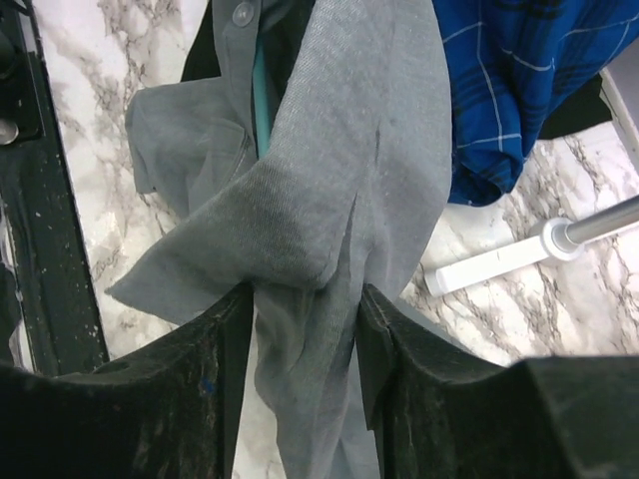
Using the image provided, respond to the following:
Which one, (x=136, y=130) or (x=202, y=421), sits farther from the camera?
(x=136, y=130)

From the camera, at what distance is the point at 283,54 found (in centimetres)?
20.2

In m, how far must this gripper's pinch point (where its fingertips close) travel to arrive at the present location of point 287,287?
0.009

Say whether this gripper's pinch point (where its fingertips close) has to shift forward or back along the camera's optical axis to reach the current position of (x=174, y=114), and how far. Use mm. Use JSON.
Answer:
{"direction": "forward", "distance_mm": 227}

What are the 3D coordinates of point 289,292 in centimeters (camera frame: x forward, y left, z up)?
(14.3, 1.2, -1.9)

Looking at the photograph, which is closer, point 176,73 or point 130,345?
point 130,345

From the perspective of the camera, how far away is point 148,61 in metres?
0.466

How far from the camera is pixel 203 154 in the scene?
387 mm

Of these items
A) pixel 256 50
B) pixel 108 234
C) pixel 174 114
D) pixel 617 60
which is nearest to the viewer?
pixel 256 50

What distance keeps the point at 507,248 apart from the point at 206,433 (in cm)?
45.4

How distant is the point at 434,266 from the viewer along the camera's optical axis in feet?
1.502

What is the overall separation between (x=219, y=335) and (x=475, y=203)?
1.307ft

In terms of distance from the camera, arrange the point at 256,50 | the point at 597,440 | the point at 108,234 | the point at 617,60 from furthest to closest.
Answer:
the point at 617,60 > the point at 108,234 > the point at 256,50 > the point at 597,440

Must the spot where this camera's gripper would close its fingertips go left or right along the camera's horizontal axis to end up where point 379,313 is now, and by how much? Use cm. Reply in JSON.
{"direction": "right", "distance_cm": 2.3}

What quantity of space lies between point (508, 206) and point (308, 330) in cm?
43.8

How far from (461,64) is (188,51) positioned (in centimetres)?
32.1

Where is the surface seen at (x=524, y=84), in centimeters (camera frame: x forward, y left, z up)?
(38.1, -19.9, 15.4)

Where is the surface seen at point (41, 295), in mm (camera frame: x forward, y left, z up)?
(387, 279, -54)

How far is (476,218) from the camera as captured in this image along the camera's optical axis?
19.08 inches

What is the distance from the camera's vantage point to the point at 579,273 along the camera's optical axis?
490 mm

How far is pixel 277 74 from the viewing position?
205mm

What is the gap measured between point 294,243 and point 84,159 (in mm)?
406

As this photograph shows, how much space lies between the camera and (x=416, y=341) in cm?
8.8

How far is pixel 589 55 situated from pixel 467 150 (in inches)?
6.33

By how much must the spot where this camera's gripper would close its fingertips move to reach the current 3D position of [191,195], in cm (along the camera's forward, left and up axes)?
(23.6, 12.1, 6.4)

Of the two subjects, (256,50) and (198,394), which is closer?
(198,394)

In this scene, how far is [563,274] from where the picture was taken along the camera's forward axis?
485mm
